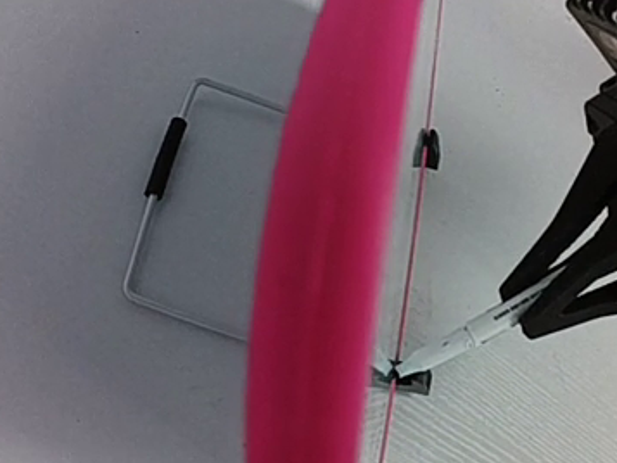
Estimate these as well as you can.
**Quick one: depth of the point at x=522, y=183? Report lengths in m.**
0.421

**camera to the point at x=512, y=380 distance pls
Report lengths in m.**
0.342

**How far away does the point at x=87, y=315 sit from the point where this was shot? Report lengths in m.**
0.288

